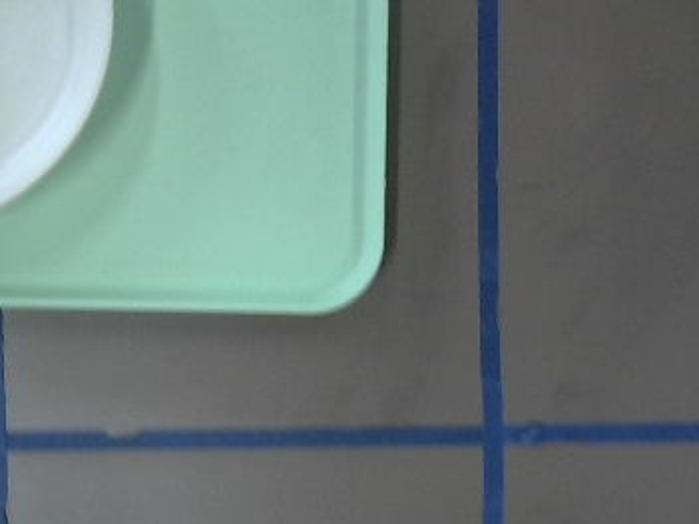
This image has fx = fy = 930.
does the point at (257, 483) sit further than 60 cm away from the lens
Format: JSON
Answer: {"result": false}
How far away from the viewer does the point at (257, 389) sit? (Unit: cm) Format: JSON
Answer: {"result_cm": 45.4}
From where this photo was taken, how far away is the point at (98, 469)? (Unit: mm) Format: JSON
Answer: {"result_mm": 452}
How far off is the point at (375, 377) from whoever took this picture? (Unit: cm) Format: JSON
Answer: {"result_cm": 45.6}
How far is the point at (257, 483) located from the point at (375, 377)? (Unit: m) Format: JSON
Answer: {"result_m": 0.079}
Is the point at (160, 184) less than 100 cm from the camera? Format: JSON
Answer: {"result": true}
